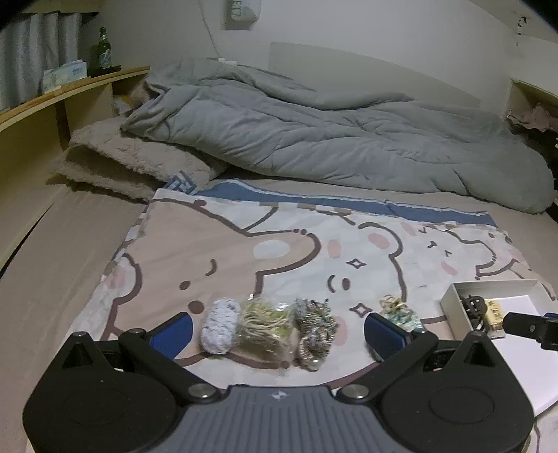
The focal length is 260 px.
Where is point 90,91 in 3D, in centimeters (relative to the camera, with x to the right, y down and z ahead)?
(-71.8, -62.3, 65.0)

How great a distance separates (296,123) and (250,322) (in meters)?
0.64

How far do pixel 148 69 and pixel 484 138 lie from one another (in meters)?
1.65

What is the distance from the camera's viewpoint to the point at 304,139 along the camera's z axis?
695 millimetres

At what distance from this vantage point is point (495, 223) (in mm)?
632

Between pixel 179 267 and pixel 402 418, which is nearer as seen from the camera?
pixel 402 418

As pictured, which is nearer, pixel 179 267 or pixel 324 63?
pixel 179 267

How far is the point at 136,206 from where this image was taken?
568 mm

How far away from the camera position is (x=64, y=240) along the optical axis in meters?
0.45

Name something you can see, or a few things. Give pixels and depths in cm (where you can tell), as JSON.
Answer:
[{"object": "gold tie", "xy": [400, 312]}, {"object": "bear-print cotton sheet", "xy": [243, 250], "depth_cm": 46.8}, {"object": "white-and-blue knitted scrunchie", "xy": [220, 325], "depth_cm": 31.5}]

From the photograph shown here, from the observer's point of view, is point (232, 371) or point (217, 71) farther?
point (217, 71)

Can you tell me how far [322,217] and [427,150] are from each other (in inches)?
20.87

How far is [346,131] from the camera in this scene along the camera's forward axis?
0.77 metres

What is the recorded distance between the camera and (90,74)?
0.60 metres

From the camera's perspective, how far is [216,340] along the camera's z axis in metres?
0.30

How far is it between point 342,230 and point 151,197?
45.1 cm

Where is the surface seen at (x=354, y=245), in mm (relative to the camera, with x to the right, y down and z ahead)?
(148, -17, 495)

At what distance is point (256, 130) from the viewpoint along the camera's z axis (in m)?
0.64
